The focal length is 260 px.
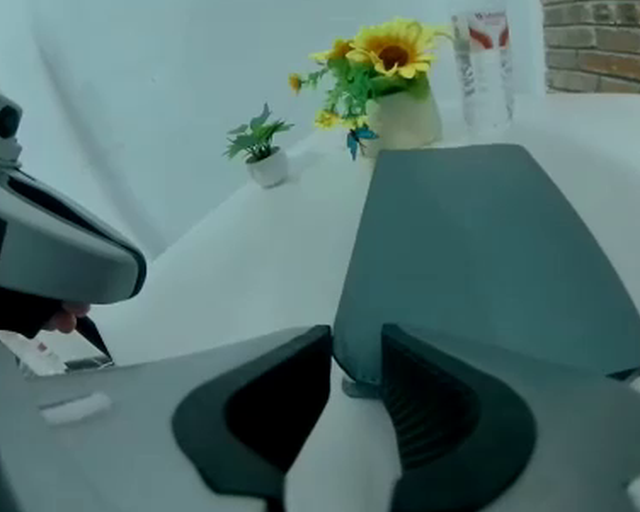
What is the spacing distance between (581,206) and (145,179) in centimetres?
93.4

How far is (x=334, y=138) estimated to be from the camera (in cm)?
43.2

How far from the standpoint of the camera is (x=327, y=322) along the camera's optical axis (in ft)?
0.54

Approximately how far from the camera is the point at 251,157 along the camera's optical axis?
0.33m

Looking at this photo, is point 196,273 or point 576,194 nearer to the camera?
point 576,194

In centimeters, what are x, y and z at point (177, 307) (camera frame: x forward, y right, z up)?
(23.4, -13.2, -5.1)

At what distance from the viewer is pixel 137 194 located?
719 millimetres

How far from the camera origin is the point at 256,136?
319mm

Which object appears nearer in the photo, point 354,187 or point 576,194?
point 576,194

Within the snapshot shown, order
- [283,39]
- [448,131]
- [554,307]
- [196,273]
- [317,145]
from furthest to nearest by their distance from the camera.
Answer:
[283,39]
[317,145]
[448,131]
[196,273]
[554,307]

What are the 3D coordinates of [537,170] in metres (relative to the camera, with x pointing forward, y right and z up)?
(0.158, 0.177, 0.062)

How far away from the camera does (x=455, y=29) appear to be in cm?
18.9

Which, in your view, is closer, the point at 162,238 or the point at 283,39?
the point at 283,39

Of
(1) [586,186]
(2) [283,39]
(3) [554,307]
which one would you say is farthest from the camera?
(2) [283,39]

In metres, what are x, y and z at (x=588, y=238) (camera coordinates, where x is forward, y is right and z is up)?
(0.112, 0.166, 0.001)

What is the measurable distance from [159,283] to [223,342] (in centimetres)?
14.8

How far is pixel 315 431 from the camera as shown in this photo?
121 mm

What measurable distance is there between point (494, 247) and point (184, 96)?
75.2 cm

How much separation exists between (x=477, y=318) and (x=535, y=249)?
0.06 metres

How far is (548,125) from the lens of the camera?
8.82 inches

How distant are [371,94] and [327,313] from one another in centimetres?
22.9

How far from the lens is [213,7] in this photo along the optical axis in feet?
1.41

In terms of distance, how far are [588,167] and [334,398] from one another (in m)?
0.28
